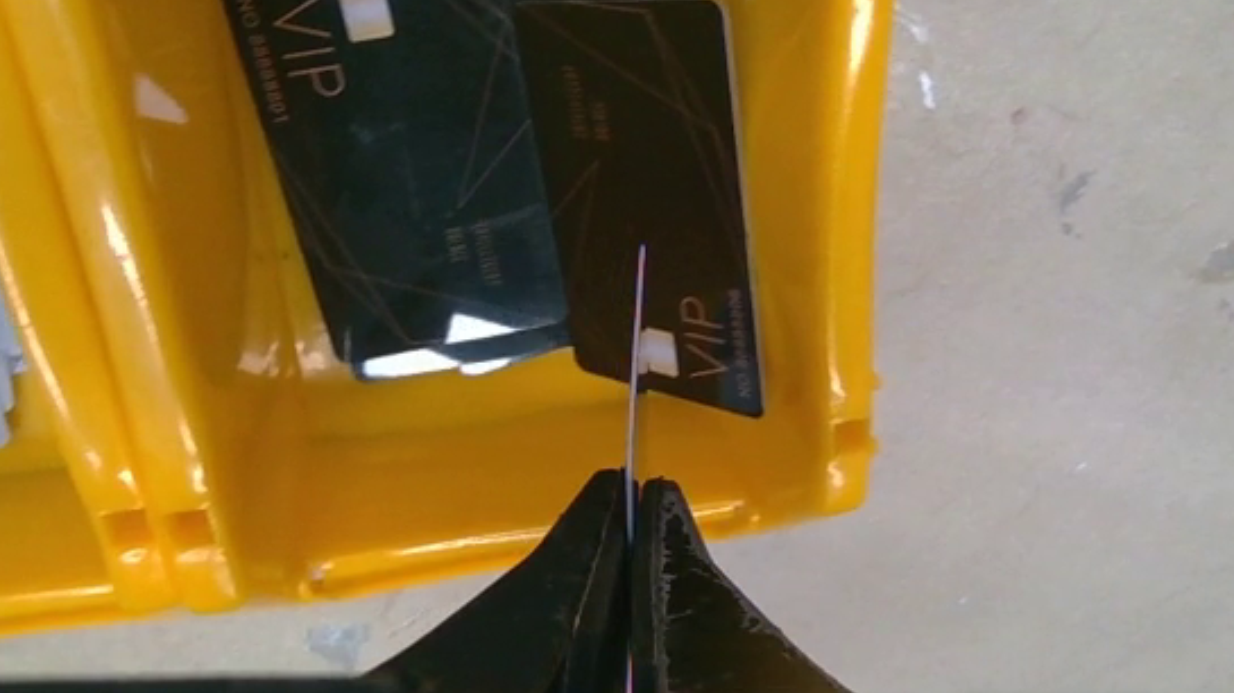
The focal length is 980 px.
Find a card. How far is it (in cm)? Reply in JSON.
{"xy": [623, 60], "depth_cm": 18.5}
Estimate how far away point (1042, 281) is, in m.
0.267
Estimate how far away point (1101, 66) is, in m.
0.243
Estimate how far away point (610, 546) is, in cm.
10.9
